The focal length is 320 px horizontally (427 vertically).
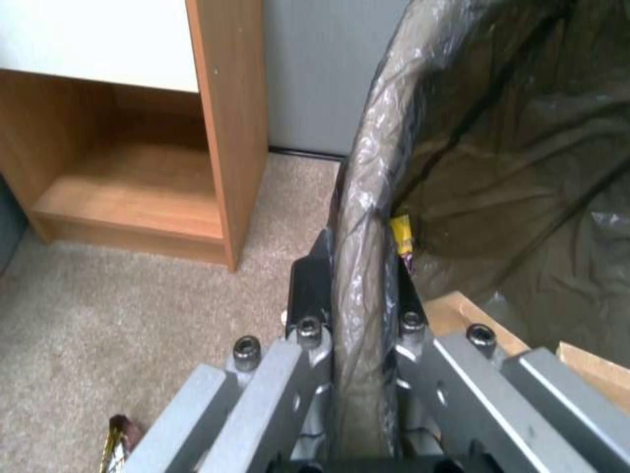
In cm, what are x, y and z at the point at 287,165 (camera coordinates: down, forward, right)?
(-14.2, 83.1, -7.0)

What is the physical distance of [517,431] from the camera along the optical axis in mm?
66

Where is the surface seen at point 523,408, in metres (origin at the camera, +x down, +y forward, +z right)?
(0.028, 0.071, 0.046)

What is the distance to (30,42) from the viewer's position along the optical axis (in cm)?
37.0

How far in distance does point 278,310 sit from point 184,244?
21.5cm

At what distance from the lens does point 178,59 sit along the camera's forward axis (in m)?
0.37

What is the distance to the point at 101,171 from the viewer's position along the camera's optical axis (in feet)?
2.24

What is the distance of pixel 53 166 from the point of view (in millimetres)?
652

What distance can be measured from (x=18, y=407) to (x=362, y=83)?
0.74 metres

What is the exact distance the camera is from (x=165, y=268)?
63.8cm

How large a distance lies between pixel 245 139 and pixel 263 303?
23.5 cm

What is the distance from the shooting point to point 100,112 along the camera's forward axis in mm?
762

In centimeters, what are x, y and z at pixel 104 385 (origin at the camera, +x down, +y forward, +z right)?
(17.2, 51.0, -33.4)

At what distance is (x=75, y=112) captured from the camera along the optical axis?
2.275 ft

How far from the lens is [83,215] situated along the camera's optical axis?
1.997ft

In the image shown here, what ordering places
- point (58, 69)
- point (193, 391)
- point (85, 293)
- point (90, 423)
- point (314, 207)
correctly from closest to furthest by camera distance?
point (193, 391)
point (58, 69)
point (90, 423)
point (85, 293)
point (314, 207)

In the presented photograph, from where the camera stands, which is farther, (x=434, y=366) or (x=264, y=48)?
(x=264, y=48)

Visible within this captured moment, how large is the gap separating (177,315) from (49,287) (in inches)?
9.53

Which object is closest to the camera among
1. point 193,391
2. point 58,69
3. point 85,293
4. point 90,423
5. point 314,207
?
point 193,391

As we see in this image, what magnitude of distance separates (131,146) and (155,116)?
4.13 inches

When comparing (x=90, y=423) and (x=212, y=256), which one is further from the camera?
(x=212, y=256)

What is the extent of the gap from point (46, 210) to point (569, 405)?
779 mm
